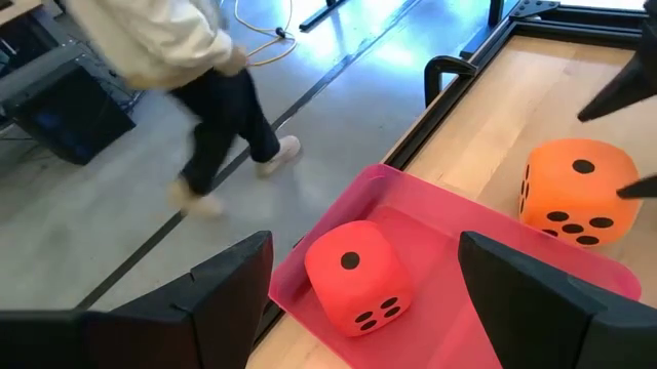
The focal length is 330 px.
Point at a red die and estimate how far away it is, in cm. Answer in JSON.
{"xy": [359, 277], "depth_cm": 28.1}
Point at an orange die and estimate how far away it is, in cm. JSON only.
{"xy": [578, 169], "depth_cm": 32.1}
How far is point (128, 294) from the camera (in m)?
1.510
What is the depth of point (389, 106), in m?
1.948
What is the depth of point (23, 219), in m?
2.045
